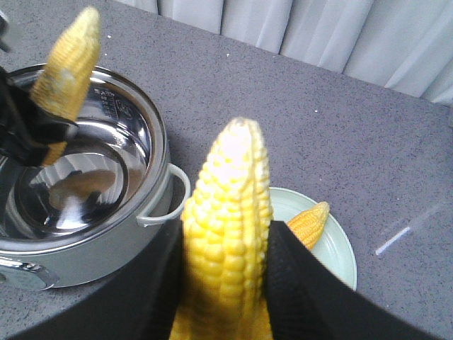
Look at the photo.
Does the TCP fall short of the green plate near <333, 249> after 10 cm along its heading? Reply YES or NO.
YES
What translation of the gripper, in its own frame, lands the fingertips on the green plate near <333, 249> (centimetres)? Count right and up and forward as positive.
13.9, -19.6, 27.2
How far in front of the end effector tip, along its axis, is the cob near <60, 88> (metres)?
0.229
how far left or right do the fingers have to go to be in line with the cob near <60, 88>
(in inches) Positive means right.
-5.9
